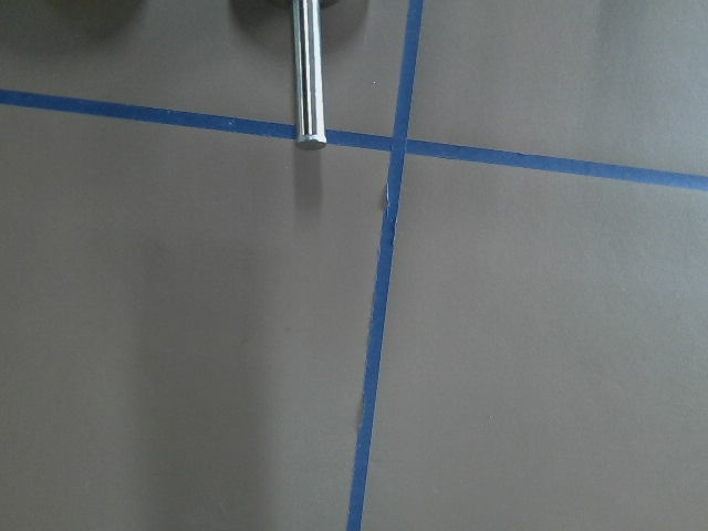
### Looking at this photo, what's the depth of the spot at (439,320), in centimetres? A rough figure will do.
37 centimetres.

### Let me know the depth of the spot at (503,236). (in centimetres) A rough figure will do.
37 centimetres.

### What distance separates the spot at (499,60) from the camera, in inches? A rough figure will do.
14 inches.

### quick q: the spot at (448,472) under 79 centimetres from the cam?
Yes.

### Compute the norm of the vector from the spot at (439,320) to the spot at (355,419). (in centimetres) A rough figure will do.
9 centimetres.

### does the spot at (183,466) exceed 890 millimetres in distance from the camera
No.

